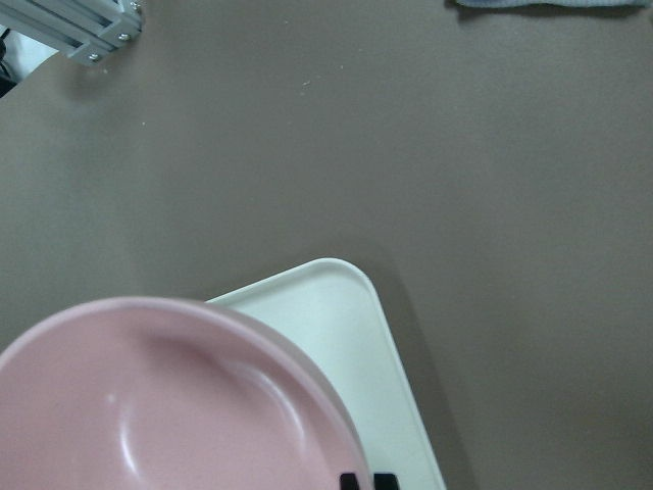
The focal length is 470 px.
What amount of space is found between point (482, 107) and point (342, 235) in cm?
12.1

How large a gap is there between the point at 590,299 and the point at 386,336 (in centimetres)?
12.3

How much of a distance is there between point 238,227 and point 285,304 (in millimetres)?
69

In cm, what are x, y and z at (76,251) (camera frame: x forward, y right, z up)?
(40.7, -21.7, -0.7)

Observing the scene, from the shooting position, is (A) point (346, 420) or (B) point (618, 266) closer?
(A) point (346, 420)

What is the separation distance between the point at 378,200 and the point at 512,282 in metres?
0.099

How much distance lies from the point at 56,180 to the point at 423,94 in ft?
1.061

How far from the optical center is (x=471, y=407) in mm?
293

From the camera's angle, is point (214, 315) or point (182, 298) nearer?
point (214, 315)

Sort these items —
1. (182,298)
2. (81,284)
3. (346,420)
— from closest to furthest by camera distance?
(346,420), (182,298), (81,284)

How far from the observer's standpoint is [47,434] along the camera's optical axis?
19.8cm

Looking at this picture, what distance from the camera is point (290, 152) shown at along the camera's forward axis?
33.8 cm

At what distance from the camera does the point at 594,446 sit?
0.269 m

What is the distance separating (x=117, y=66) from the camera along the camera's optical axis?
394 millimetres

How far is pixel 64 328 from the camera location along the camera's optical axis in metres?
0.193

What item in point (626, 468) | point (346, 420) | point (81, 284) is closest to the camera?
point (346, 420)

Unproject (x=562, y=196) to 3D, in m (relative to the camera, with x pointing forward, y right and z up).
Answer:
(0.277, 0.138, 0.028)

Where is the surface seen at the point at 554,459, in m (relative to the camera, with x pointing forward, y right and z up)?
(0.277, 0.133, -0.127)

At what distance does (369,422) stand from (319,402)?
13.1 cm

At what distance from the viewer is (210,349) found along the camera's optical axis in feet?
0.686

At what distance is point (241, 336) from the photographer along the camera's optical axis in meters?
0.208

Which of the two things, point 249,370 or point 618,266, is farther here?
point 618,266

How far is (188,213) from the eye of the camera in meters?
0.367
